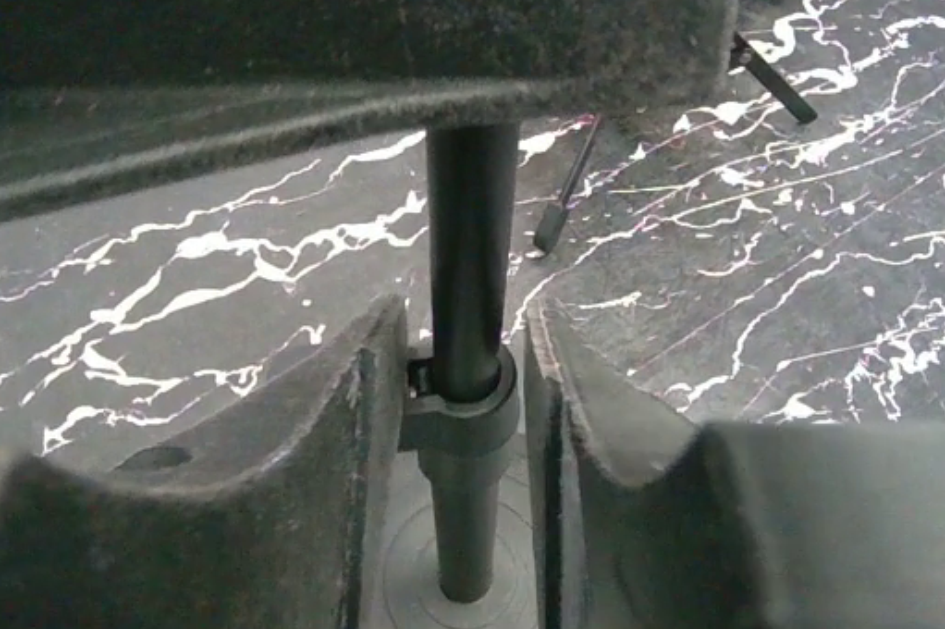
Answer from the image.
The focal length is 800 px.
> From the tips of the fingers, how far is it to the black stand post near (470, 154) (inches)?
2.1
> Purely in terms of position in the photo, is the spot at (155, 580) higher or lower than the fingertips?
lower
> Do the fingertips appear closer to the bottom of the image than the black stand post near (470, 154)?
yes
